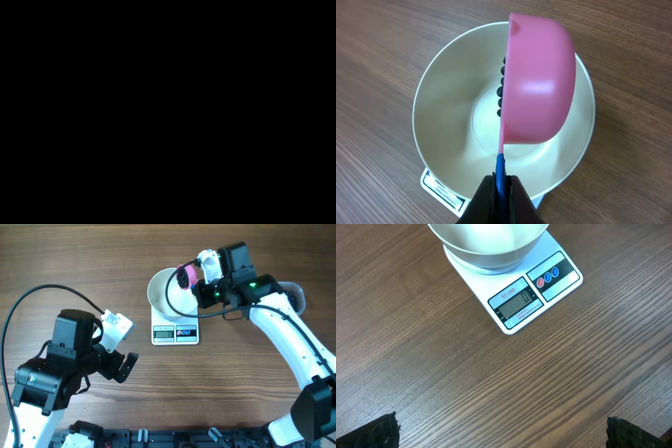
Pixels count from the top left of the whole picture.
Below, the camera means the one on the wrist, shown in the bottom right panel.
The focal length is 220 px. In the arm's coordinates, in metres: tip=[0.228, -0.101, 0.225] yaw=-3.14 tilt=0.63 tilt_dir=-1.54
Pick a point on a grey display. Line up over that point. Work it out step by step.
Grey display: pixel (515, 297)
Spot straight below the gripper: (510, 400)
Error right in the image ≈ 0.006 m
Error up in the image ≈ 0.149 m
Image right, in the arm's axes = (cos(yaw), sin(yaw)) = (cos(-3.14), sin(-3.14)) = (-1.000, -0.002)
Image up, in the arm's axes = (-sin(yaw), cos(yaw)) = (0.002, -1.000)
Move = error right × image right + error up × image up = 0.006 × (-1.000, -0.002) + 0.149 × (0.002, -1.000) = (-0.006, -0.149) m
New position = tip + move = (0.228, -0.101) + (-0.006, -0.149) = (0.222, -0.250) m
Length of the move = √((-0.006)² + (-0.149)²) = 0.149 m
Already lined up (within 0.02 m)? 0.149 ≥ 0.02, so no
